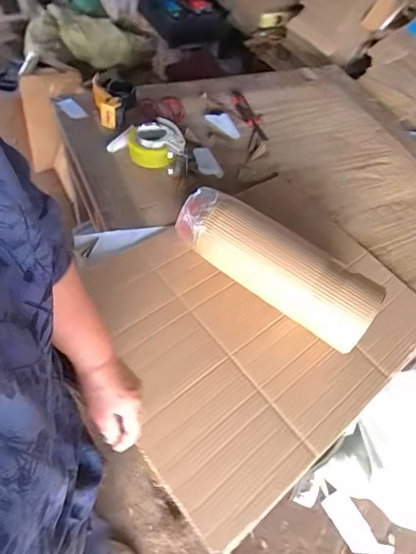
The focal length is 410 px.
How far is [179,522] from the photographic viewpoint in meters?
1.071

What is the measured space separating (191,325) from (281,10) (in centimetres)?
135.1

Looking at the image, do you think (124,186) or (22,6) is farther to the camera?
(22,6)

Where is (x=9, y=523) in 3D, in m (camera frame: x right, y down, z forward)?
(-0.094, 0.118, 0.200)

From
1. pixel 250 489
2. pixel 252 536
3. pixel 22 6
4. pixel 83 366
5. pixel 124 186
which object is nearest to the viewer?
pixel 83 366

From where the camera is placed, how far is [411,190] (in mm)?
1029

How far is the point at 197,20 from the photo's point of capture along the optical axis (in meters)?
1.755

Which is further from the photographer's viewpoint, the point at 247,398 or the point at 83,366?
the point at 247,398

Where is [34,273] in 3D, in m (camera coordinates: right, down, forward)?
(-0.106, -0.002, 0.258)

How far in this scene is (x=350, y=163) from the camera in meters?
1.068

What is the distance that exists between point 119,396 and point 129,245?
40.2cm

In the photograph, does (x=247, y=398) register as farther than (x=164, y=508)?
No

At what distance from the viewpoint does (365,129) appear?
114.9cm

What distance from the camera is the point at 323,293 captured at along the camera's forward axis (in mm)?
686

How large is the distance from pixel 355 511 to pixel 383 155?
1.001m

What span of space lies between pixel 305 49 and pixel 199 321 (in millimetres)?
1197

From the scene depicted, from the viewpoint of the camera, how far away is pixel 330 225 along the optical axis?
0.943 m

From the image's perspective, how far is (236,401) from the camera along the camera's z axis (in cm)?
68.9

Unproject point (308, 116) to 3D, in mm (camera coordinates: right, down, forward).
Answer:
(291, -462, 1157)

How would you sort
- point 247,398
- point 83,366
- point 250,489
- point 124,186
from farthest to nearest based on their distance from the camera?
point 124,186
point 247,398
point 250,489
point 83,366

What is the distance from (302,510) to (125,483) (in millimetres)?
495

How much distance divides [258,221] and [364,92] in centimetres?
77.7

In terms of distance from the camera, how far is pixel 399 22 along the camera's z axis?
1215mm
